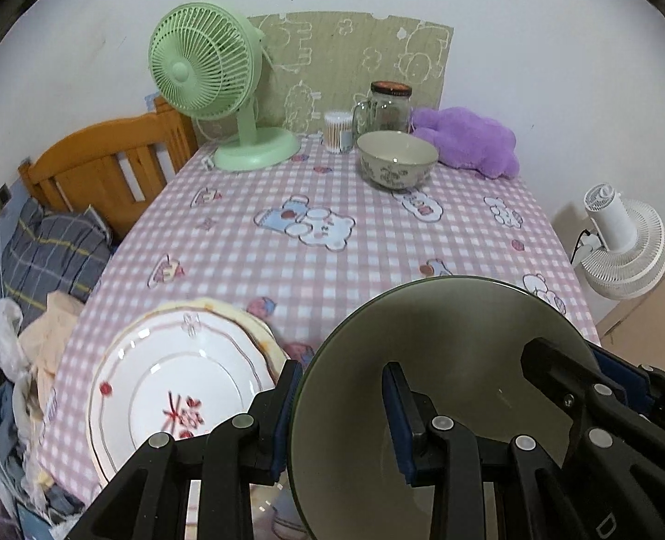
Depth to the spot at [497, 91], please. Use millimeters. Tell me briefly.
The spot at [497, 91] is at a depth of 427 millimeters.
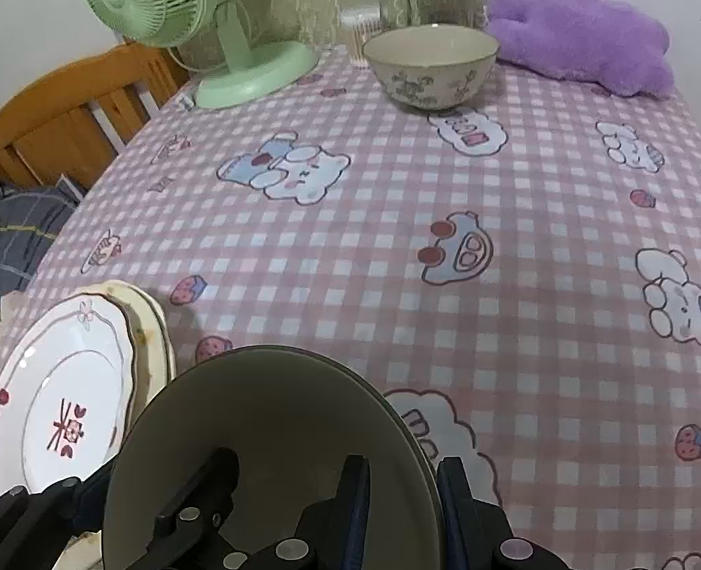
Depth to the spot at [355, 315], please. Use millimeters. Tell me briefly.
The spot at [355, 315] is at a depth of 255 millimeters.
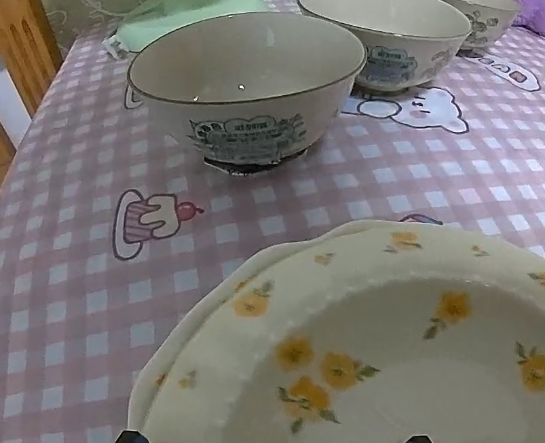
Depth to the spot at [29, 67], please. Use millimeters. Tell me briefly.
The spot at [29, 67] is at a depth of 482 millimeters.
